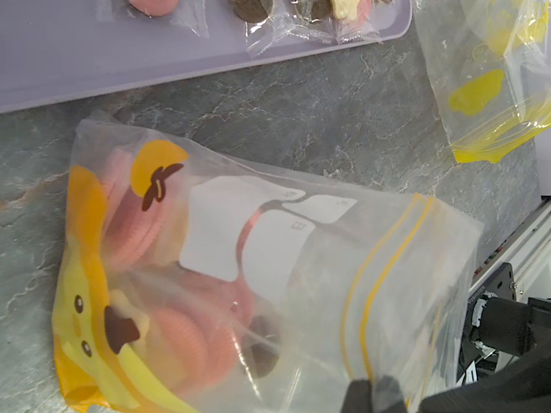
Operator: Find the depth of point (334, 37).
Options: 55.7 centimetres | 30.5 centimetres | 102.0 centimetres | 186.7 centimetres
Robot: 30.5 centimetres
Operator: For this image, is the camera closer to point (434, 146) or not, when compared with point (35, 343)?
Options: No | Yes
Robot: No
Operator: Determine whether point (259, 57) or point (396, 122) is closer to the camera.
Options: point (259, 57) | point (396, 122)
Robot: point (259, 57)
Operator: how far away is point (521, 255) from the camera in this shot
Options: 52.8 centimetres | 82.9 centimetres
Robot: 52.8 centimetres
Operator: What's the z-distance of point (548, 346) from the camera?
Options: 16.1 centimetres | 11.2 centimetres
Robot: 11.2 centimetres
